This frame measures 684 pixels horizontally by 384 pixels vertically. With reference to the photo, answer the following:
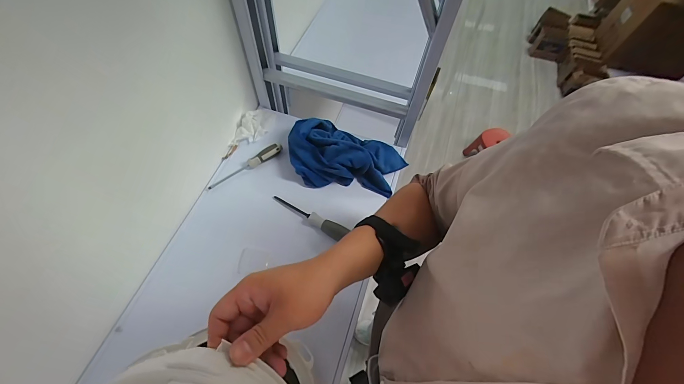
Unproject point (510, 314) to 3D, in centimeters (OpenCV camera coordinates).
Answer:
(11.4, 8.3, 19.8)

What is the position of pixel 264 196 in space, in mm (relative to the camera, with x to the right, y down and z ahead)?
(-173, 10, 658)

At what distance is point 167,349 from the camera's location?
0.854 feet

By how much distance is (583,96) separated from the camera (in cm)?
24.6

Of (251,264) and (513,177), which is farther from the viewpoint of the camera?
(251,264)

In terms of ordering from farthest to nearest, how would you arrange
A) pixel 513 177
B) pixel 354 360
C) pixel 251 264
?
1. pixel 354 360
2. pixel 251 264
3. pixel 513 177

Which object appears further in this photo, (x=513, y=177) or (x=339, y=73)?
(x=339, y=73)

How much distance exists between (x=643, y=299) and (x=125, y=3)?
30.40 inches

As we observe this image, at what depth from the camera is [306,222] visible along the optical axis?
0.622 metres

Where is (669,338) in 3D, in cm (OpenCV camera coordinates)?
(16.9, 7.6, 15.1)

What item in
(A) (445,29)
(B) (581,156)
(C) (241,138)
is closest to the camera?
(B) (581,156)

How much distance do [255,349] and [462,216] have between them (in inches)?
8.73

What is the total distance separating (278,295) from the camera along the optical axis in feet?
0.878

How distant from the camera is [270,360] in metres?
0.268

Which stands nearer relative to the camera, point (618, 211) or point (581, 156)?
point (618, 211)

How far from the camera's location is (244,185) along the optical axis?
66.0 cm

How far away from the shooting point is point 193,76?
2.154ft

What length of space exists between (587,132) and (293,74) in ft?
2.148

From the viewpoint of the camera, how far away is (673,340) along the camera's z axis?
0.492ft

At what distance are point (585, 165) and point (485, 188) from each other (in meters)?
0.074

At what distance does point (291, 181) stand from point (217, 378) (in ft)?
1.599

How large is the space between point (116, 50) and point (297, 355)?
2.151ft

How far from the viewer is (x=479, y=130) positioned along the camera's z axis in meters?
2.144
